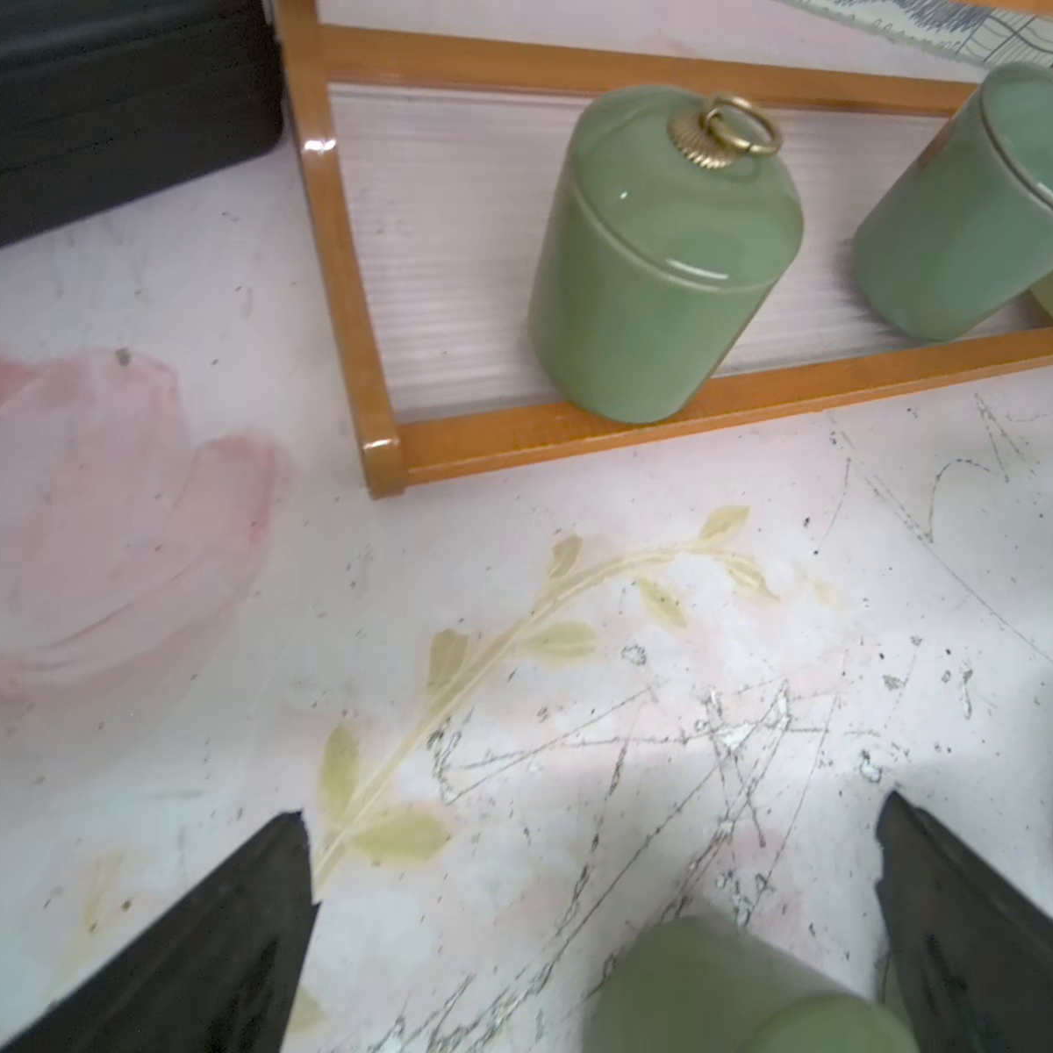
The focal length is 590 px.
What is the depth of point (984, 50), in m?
0.469
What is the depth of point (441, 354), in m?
0.237
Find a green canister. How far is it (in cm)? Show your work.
Pixel: (678, 225)
Endpoints: (548, 226), (774, 283)
Apparent span = √((774 − 548)² + (283 − 226)²) = 233 px
True span ≈ 6.9 cm
Depth = focal length × true span / apparent span = 590 × 6.9 / 233 = 17.5 cm
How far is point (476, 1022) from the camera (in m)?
0.180
